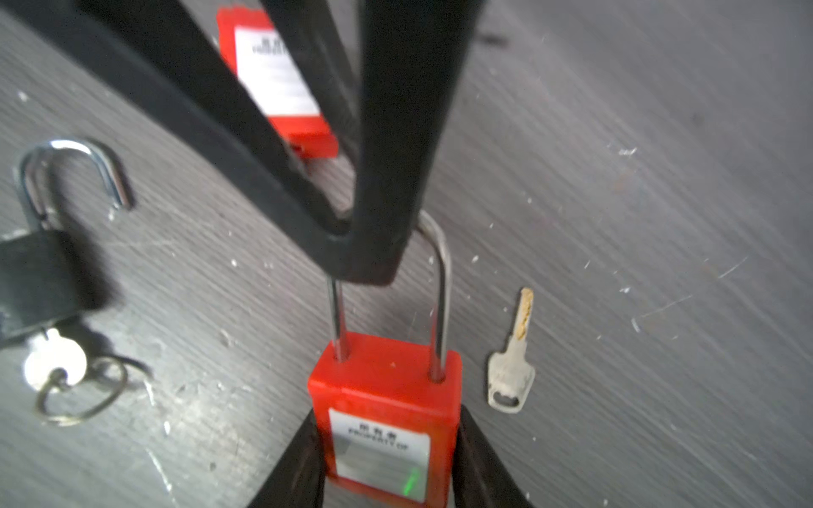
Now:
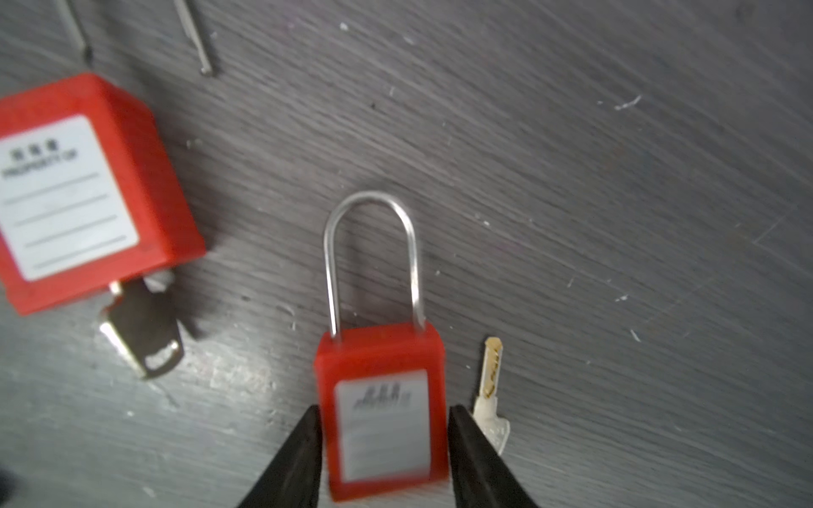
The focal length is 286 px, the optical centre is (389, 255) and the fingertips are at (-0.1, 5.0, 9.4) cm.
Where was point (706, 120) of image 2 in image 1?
[678, 178]
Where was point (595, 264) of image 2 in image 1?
[605, 256]
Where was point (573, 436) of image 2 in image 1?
[586, 404]
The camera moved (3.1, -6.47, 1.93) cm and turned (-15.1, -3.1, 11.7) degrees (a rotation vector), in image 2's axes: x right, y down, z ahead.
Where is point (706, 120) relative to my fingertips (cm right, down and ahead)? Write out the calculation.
In image 1: (678, 178)
Lens distortion: small
Corrected for the turn = (678, 178) rotated by (15.1, 3.1, -11.7) degrees = (725, 5)
Shift in y = 5 − 120 = -115 px
Pixels from centre = 5 − 255 = -250 px
Depth = (focal length × move down − pixels from centre × move ahead) ÷ shift = (286 × (-6.47) − (-250) × 1.93) ÷ (-115) = (-1850.42 − (-482.5)) ÷ (-115) = -1367.92 ÷ (-115) = 11.9 cm
Right of the camera ≈ 13.3 cm
Down from the camera ≈ -5.3 cm
From the fingertips = (right, down, depth) − fingertips = (13.3, -5.3, 11.9) − (-0.1, 5.0, 9.4) = (13.4, -10.3, 2.5) cm
Would closing now pinch that exact spot? no
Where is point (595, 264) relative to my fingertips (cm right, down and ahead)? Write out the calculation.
In image 1: (605, 256)
Lens distortion: small
Corrected for the turn = (605, 256) rotated by (15.1, 3.1, -11.7) degrees = (631, 126)
Shift in y = 126 − 264 = -138 px
Pixels from centre = 126 − 255 = -129 px
Depth = (focal length × move down − pixels from centre × move ahead) ÷ shift = (286 × (-6.47) − (-129) × 1.93) ÷ (-138) = (-1850.42 − (-248.97)) ÷ (-138) = -1601.45 ÷ (-138) = 11.6 cm
Right of the camera = (x − centre x) × depth ÷ focal length = (595 − 389) × 11.6 ÷ 286 = 8.4 cm
Down from the camera = (y − centre y) × depth ÷ focal length = (264 − 255) × 11.6 ÷ 286 = 0.4 cm
From the fingertips = (right, down, depth) − fingertips = (8.4, 0.4, 11.6) − (-0.1, 5.0, 9.4) = (8.5, -4.6, 2.2) cm
Would closing now pinch that exact spot? no
